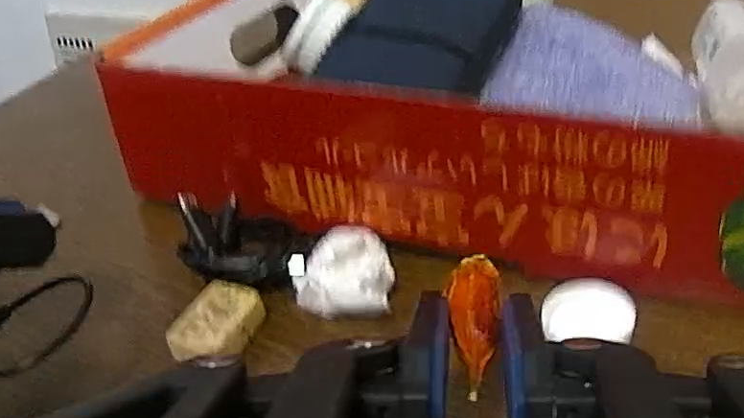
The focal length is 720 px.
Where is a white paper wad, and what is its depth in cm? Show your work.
Pixel: (342, 272)
Edges: (295, 274), (394, 270)
Span in pixels = √((394 − 295)² + (274 − 270)²) = 99 px
True span ≈ 3.5 cm
Depth = focal length × true span ÷ span in pixels = 720 × 3.5 ÷ 99 = 25.5 cm
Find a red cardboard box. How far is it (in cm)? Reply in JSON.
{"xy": [473, 176], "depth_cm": 23.5}
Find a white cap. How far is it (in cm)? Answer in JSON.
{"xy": [589, 312], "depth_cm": 22.4}
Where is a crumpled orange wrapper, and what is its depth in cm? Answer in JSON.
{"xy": [473, 296], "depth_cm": 13.6}
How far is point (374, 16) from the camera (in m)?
0.31
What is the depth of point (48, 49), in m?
1.27
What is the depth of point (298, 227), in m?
0.28
